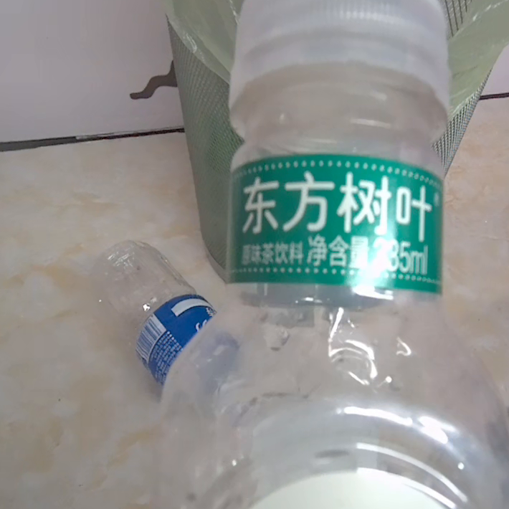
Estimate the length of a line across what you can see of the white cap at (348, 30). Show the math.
Real span ~ 3.5 cm
Edge pixels: (238, 27), (447, 34)
Apparent span = sqrt((447 - 238)**2 + (34 - 27)**2) = 209 px
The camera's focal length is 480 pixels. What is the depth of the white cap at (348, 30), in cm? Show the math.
Distance from the camera = focal length * real span / apparent span = 480 * 3.5 / 209 = 8.0 cm
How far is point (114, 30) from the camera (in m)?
0.523
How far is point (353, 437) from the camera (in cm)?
6.2
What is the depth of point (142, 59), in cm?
55.2
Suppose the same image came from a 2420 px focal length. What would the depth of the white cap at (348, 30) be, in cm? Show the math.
Distance from the camera = focal length * real span / apparent span = 2420 * 3.5 / 209 = 40.5 cm
